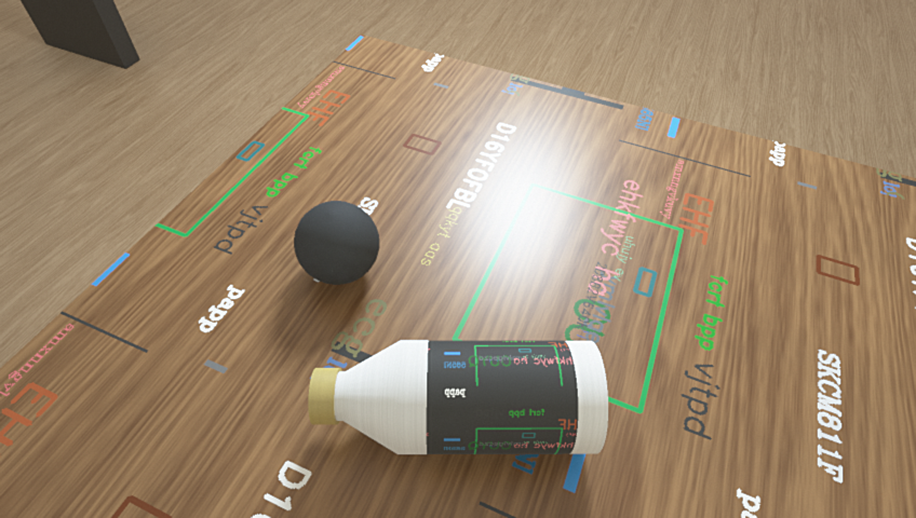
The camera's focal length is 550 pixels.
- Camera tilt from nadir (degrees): 40°
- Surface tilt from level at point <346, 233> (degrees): 35°
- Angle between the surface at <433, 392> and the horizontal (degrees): 22°
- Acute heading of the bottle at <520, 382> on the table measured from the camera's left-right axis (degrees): 1°
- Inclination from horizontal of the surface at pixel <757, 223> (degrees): 0°
